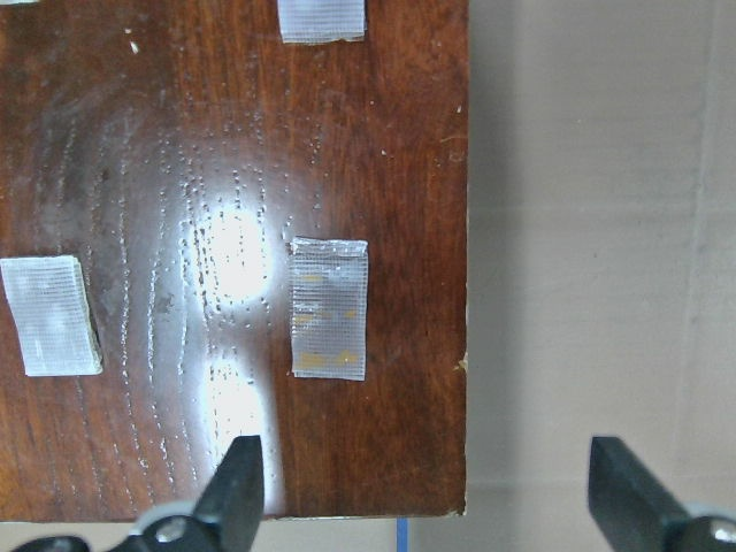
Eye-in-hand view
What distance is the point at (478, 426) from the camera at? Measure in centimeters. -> Depth: 46.2 centimeters.
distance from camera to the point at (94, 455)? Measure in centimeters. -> Estimated at 24.3 centimeters.
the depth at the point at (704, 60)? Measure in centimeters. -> That's 39.1 centimeters.
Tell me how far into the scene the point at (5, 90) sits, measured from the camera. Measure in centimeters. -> It's roughly 20.4 centimeters from the lens.
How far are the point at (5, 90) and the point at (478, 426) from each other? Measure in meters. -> That's roughly 0.399 meters.
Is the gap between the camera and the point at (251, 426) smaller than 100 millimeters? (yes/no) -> No
